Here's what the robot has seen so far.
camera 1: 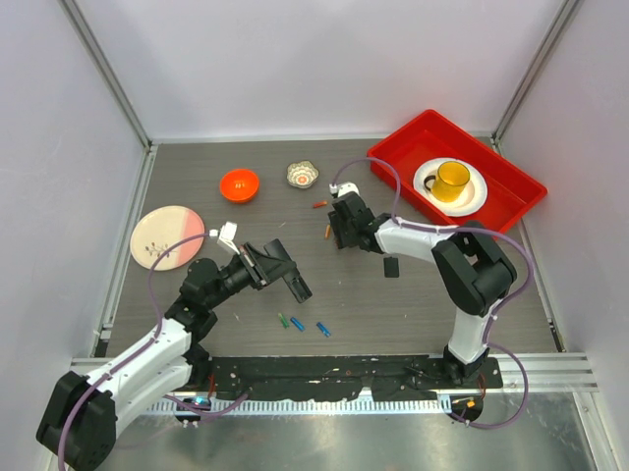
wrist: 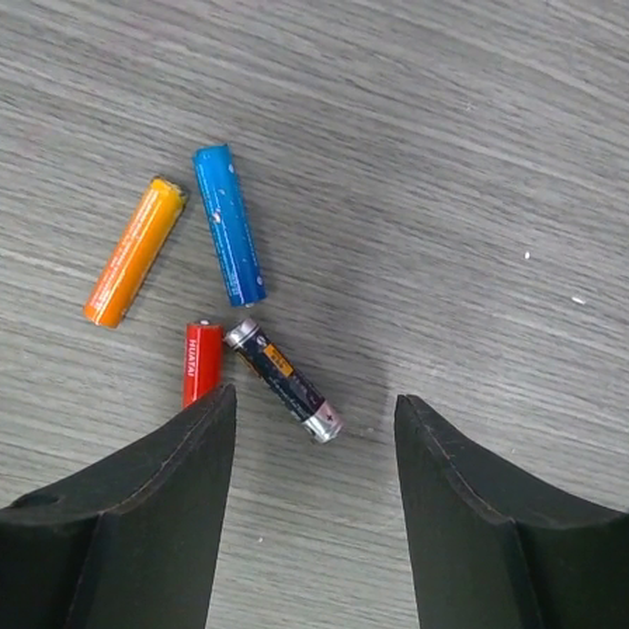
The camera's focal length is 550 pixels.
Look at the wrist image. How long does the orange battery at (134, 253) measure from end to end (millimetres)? Approx. 42 millimeters
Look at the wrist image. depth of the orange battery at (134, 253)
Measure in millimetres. Approx. 145 millimeters
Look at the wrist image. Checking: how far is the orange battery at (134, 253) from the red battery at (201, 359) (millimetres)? Approx. 33 millimeters
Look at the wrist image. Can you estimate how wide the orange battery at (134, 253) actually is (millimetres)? Approx. 10 millimeters
